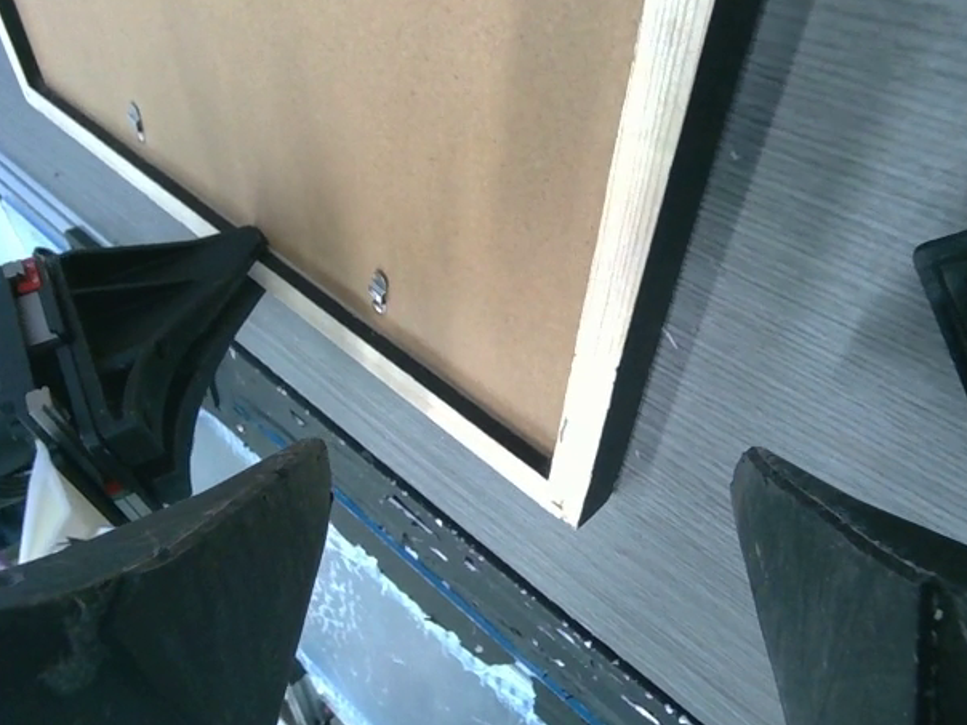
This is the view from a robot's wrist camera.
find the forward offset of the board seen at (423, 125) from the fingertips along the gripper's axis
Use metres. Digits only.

0.111

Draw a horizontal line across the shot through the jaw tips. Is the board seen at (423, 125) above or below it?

above

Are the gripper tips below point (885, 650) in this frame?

no

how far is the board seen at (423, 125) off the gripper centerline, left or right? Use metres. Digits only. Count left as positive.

0.033

